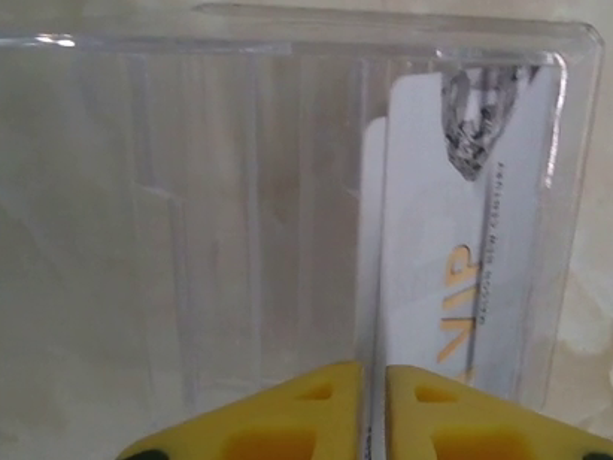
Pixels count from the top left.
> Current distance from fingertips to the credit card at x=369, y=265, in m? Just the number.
0.021
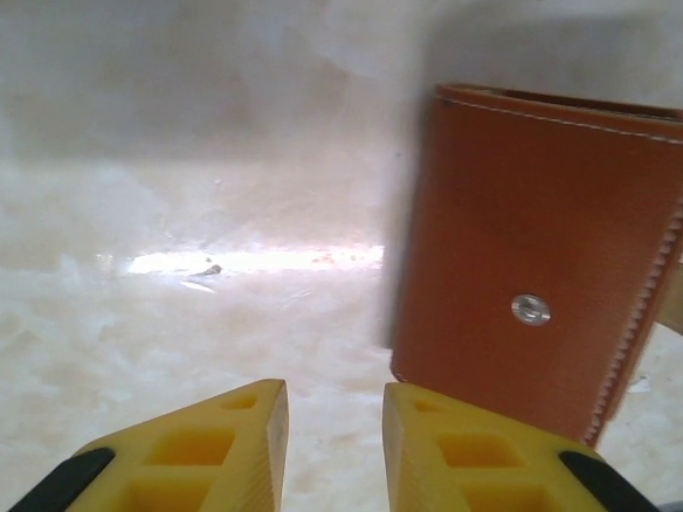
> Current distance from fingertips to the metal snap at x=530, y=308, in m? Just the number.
0.063
